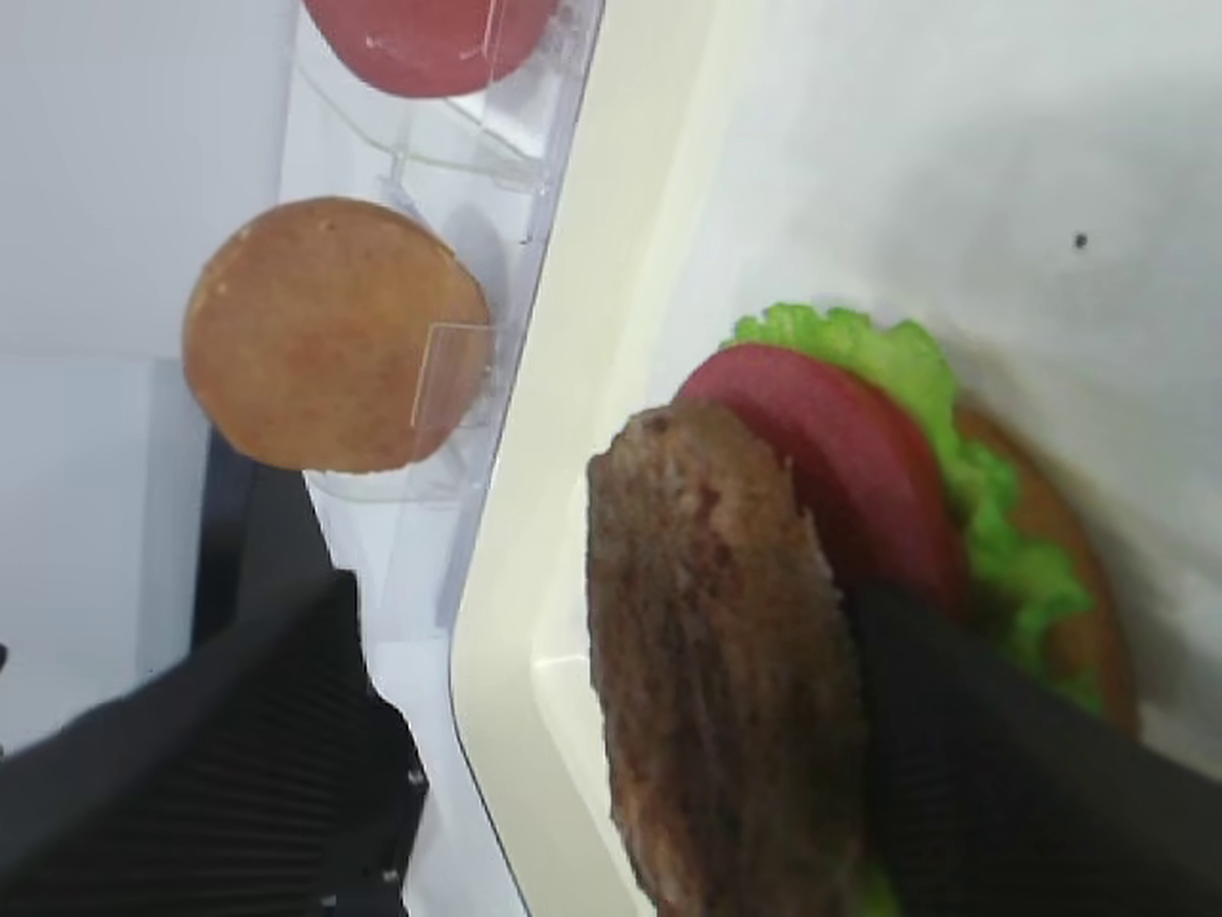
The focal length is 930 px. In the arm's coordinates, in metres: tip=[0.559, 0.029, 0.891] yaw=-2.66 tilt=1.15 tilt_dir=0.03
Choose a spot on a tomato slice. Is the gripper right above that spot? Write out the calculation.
Tomato slice: at (841, 469)
Where the gripper would land: (699, 613)
Gap right in the picture ≈ 0.003 m
Gap up in the picture ≈ 0.020 m
Picture right, in the arm's axes = (cos(yaw), sin(yaw)) = (cos(-2.66), sin(-2.66)) = (-0.886, -0.463)
Picture up, in the arm's axes = (-sin(yaw), cos(yaw)) = (0.463, -0.886)
Move = gap right · picture right + gap up · picture up = 0.003 · (-0.886, -0.463) + 0.020 · (0.463, -0.886) = (0.007, -0.019) m
Target = tip + move = (0.559, 0.029) + (0.007, -0.019) = (0.566, 0.010) m
Length of the move = √(0.007² + (-0.019)²) = 0.02025 m
Lined up (within 0.02 m)? 0.02025 ≥ 0.02, so no
